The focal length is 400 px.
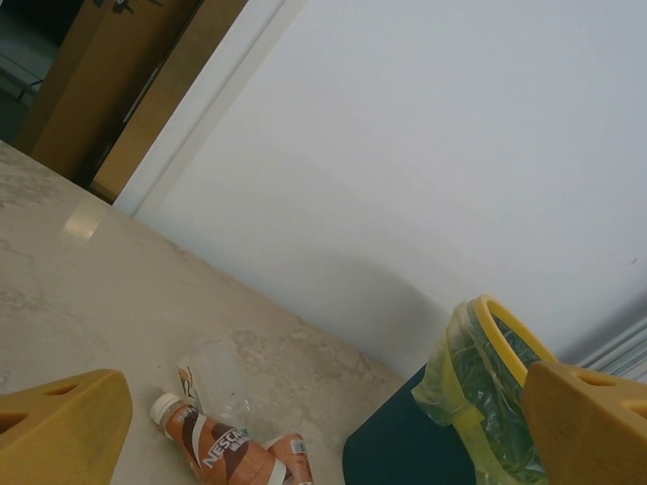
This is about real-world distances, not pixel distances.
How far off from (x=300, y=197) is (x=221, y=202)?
0.140 metres

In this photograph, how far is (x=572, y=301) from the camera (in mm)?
868

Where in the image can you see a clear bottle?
(217, 374)

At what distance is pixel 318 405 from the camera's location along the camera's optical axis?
0.637m

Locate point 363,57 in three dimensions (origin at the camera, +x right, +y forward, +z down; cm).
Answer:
(6.8, 60.2, -28.1)

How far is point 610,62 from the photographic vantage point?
2.082 ft

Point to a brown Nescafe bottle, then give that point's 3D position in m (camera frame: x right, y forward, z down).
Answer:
(217,444), at (-0.098, 0.378, 0.197)

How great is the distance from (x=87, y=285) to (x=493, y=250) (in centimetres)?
70.9

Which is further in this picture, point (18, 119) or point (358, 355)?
point (18, 119)

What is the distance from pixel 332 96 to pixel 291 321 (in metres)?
0.418

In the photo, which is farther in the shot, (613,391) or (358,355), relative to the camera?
(358,355)

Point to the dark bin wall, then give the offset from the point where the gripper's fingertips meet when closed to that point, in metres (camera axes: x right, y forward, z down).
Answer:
(404, 444), offset (0.109, 0.408, 0.227)

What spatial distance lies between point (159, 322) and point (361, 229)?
38.7 cm

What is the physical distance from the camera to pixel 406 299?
831 mm

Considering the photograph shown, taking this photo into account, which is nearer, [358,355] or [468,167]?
[468,167]

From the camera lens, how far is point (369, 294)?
32.10 inches

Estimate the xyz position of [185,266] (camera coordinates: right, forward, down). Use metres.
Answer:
(-0.226, 0.665, 0.044)

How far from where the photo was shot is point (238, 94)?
24.14 inches

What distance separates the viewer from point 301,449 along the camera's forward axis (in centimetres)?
45.5

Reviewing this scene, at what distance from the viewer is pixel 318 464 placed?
543mm
